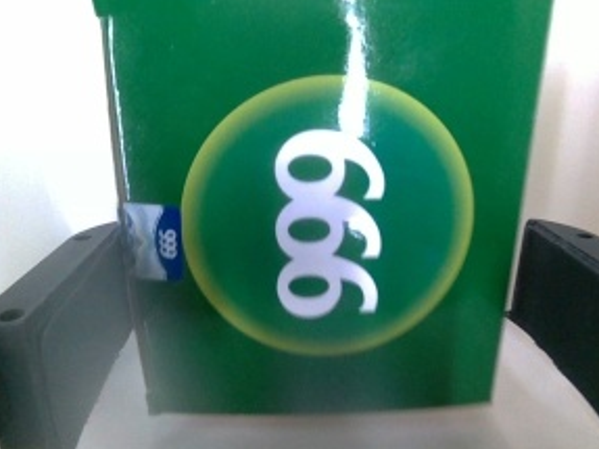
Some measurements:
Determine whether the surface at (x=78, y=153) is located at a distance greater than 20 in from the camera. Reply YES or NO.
NO
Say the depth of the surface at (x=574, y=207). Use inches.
6.9
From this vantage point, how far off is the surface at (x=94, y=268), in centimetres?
7.7
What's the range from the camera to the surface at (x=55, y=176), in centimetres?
16.3
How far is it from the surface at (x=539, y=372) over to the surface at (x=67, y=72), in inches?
8.7
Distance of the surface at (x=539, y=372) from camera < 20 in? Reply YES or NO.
YES
